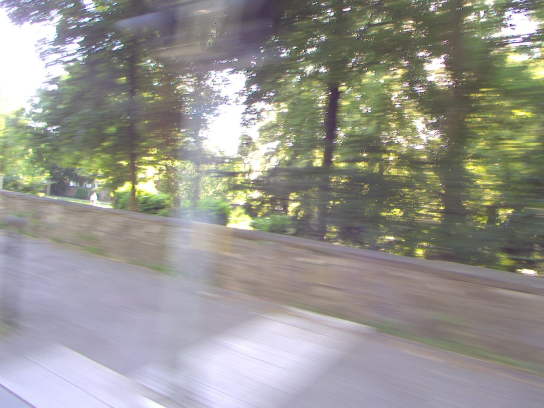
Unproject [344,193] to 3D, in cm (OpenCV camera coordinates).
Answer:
(150, -21, 843)

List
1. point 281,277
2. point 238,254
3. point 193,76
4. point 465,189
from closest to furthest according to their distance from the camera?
point 193,76 → point 281,277 → point 238,254 → point 465,189

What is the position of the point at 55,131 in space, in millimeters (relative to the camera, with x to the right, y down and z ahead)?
(-6566, -2118, 13046)

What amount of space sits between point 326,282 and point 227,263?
1.59 metres

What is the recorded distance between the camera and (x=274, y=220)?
28.2 ft

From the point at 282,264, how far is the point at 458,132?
12.7 ft

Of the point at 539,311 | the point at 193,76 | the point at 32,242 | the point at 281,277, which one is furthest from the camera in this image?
the point at 32,242

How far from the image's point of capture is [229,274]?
582 cm

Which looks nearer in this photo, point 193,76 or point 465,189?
point 193,76

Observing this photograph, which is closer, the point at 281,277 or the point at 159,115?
the point at 281,277

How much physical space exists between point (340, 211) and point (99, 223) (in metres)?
4.39

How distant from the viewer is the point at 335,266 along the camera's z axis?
16.0 ft

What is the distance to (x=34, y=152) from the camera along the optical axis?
12.3m

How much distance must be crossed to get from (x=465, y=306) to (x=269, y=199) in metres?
5.30

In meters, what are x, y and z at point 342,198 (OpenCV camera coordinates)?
(1.27, -0.08, 7.30)

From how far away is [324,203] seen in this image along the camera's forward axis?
23.9 ft

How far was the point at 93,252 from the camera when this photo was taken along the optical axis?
25.4 ft

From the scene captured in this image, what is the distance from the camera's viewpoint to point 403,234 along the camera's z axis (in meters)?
6.63

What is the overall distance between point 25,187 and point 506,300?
20352mm

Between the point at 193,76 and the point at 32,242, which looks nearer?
the point at 193,76

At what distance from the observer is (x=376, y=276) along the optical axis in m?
4.58

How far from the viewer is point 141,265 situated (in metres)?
6.96

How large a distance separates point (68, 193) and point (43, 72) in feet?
194
